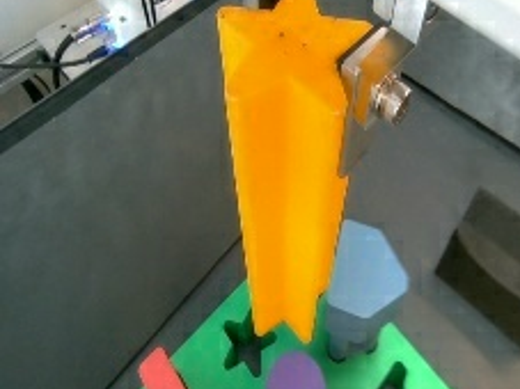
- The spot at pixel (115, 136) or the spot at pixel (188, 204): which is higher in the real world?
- the spot at pixel (115, 136)
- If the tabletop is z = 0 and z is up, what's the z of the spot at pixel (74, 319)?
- around 5.7 cm
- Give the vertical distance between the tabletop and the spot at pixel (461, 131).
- around 0.0 cm
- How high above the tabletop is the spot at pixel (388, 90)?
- around 33.3 cm
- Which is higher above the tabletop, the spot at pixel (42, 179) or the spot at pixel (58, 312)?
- the spot at pixel (42, 179)
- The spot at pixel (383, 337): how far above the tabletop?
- around 4.9 cm
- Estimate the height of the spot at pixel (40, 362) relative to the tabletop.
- around 5.3 cm
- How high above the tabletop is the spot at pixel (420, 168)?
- around 0.0 cm
